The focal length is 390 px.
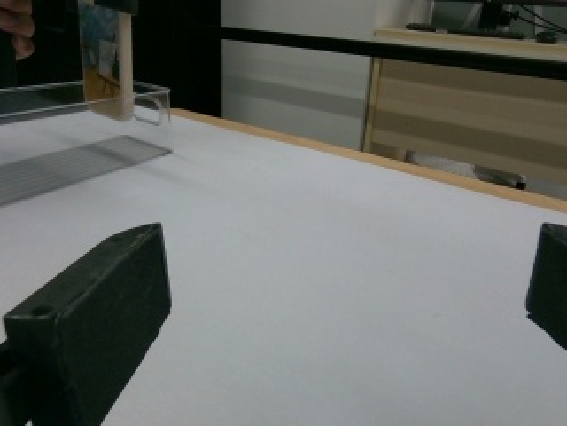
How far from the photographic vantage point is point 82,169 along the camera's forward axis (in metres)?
0.397

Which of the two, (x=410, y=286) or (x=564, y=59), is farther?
(x=564, y=59)

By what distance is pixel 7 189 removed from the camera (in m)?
0.353

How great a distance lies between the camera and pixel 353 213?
34.3cm

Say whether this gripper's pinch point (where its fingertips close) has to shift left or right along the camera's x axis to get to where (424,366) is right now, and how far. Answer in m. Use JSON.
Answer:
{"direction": "right", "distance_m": 0.055}

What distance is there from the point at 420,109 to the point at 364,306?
4.423 feet

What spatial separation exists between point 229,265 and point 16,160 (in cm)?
22.7

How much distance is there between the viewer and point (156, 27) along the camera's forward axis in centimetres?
142.0

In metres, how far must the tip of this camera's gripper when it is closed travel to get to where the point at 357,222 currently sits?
0.223

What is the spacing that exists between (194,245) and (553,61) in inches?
39.74

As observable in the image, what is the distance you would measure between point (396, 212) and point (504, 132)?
1.178 meters

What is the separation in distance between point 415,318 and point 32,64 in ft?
4.448

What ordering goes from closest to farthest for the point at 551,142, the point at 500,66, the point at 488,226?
the point at 488,226 < the point at 500,66 < the point at 551,142

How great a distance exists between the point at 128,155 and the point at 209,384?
311 millimetres

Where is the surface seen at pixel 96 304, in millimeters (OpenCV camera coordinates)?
(-32, 16, 68)

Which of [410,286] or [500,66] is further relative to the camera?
[500,66]

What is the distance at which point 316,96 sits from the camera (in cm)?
159.9

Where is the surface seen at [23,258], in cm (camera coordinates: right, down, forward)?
(-17.5, 3.1, 27.4)

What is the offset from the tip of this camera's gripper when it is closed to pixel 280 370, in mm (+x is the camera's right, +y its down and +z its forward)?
(-18, 72, 80)

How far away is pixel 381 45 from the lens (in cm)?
109.5

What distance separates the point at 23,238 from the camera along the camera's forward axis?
0.296 m

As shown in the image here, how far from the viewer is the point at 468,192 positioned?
393 mm

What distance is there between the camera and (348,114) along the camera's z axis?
1.548 m

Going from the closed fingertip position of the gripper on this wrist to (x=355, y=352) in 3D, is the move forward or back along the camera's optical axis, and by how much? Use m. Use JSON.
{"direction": "forward", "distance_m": 0.091}

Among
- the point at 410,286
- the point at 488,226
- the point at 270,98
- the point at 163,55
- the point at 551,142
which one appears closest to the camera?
the point at 410,286

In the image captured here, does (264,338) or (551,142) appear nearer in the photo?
(264,338)

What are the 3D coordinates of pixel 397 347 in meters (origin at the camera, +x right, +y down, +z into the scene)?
(0.062, 0.073, 0.205)
